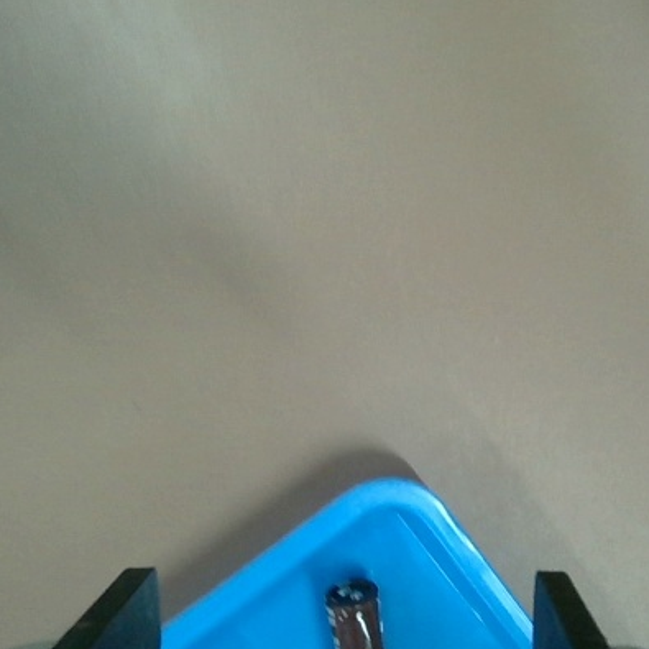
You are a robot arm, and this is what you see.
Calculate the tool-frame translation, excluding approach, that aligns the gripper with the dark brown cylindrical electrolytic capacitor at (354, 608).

Shift 6 mm left and 74 mm down.

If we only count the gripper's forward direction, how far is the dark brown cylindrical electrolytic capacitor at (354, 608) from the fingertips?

Around 151 mm forward.

